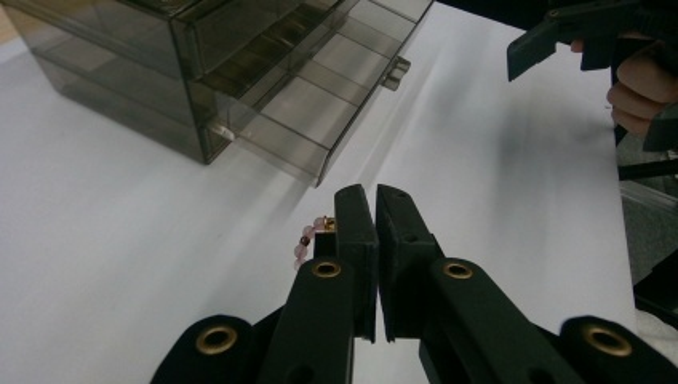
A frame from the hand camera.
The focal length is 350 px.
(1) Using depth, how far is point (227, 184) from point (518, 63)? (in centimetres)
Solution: In the real scene, point (227, 184) and point (518, 63) are separated by 21.5 centimetres, point to point.
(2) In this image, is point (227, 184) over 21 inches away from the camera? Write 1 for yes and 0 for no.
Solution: 0
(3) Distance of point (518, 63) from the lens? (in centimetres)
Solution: The range from the camera to point (518, 63) is 23.7 centimetres.
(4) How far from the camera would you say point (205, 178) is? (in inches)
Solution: From the lens, point (205, 178) is about 9.1 inches away.
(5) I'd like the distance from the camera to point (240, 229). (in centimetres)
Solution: Relative to the camera, point (240, 229) sits at a depth of 21.5 centimetres.
